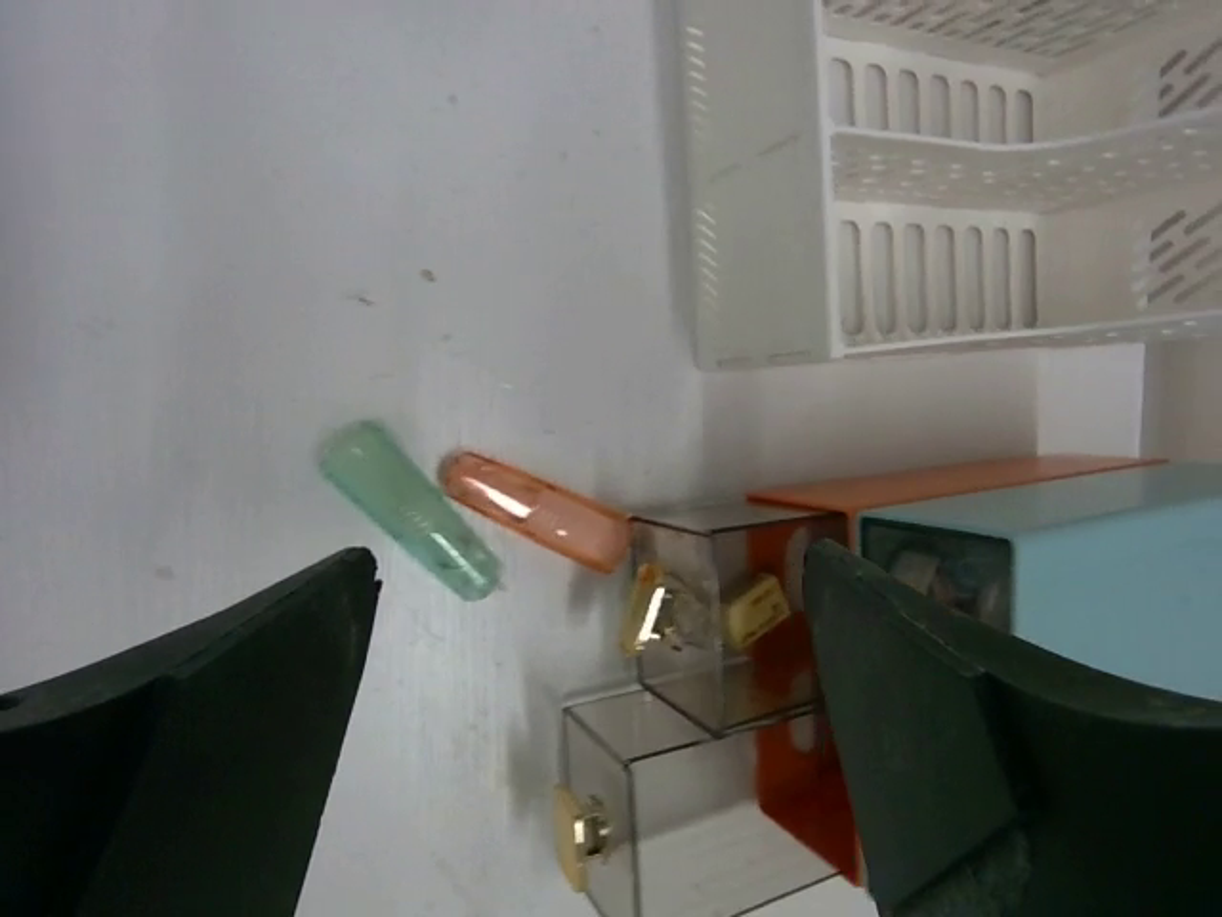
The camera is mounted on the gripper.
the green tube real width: 2.4 centimeters
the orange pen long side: 8.4 centimeters
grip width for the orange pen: 2.2 centimeters
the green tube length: 8.6 centimeters
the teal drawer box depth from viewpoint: 24.5 centimeters
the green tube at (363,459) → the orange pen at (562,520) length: 8.1 centimeters
